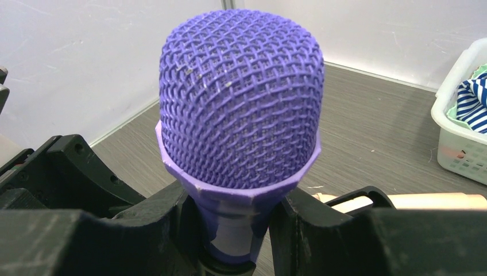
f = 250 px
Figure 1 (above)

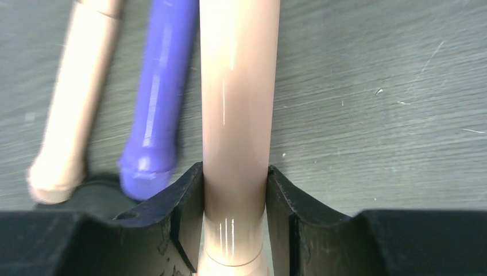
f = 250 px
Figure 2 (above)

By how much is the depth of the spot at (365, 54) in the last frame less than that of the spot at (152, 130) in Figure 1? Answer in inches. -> 12.8
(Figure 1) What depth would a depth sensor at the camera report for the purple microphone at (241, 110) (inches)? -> 2.4
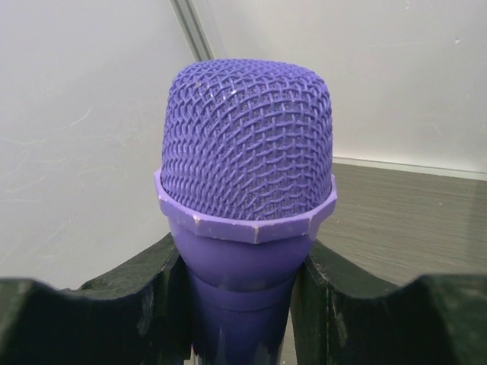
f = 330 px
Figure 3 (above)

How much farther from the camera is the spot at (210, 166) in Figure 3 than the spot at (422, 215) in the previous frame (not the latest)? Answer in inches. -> 1.7
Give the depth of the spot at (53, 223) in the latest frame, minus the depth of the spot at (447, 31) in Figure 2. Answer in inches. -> 15.2
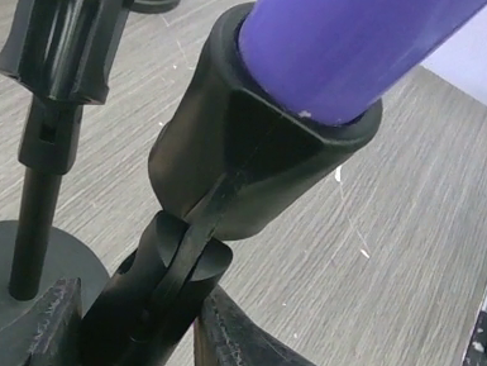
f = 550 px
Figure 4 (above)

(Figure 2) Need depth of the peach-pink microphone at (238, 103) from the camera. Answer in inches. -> 4.0
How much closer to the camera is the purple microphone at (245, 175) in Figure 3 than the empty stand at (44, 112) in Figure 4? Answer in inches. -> 4.5
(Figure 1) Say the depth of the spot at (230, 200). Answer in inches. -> 3.0
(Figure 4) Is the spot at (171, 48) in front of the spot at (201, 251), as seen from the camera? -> No
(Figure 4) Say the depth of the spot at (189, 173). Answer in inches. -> 4.7
